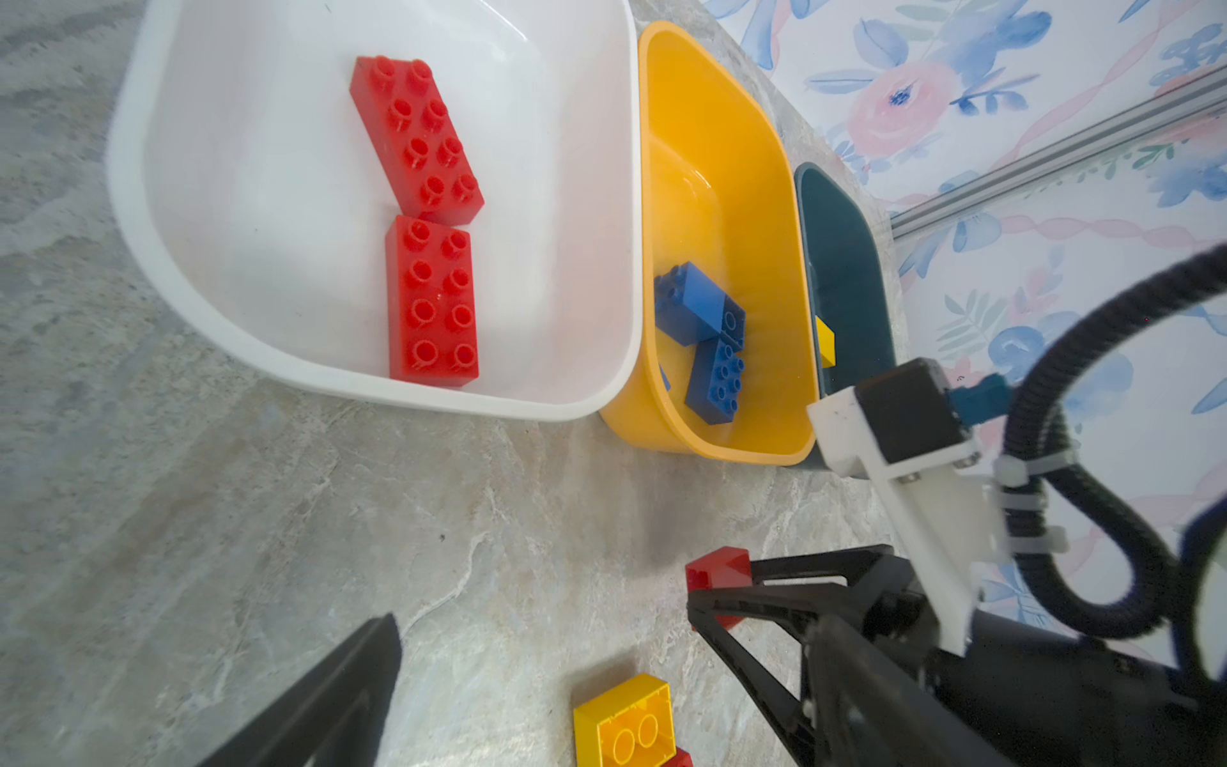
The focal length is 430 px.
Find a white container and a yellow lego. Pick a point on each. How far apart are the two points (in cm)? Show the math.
White container: pixel (253, 201), depth ≈ 16.3 cm
Yellow lego: pixel (624, 723), depth ≈ 20.3 cm
Offset across the image ≈ 25.8 cm
Depth offset = 20.3 - 16.3 = 4.0 cm
Distance = √(offset across the image² + depth offset²) = √(25.8² + 4.0²) = 26.1 cm
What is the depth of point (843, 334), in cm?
43.8
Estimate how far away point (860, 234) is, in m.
0.427
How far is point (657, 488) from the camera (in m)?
0.274
